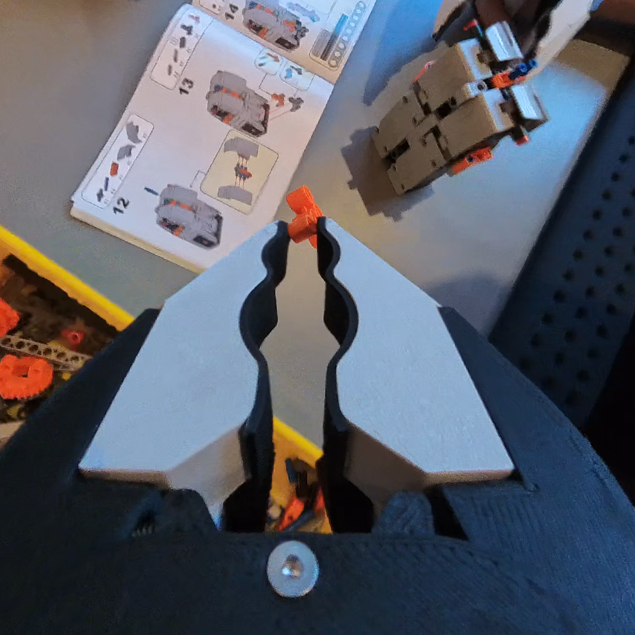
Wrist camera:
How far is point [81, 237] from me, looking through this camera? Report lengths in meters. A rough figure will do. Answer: It's roughly 0.28m from the lens.
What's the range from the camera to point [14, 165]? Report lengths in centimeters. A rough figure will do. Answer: The depth is 27cm.
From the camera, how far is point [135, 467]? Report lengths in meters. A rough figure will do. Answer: It's 0.07m away.
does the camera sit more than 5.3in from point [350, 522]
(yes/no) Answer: yes
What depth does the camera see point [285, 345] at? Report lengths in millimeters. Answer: 320mm from the camera.
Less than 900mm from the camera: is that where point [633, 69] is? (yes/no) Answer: yes
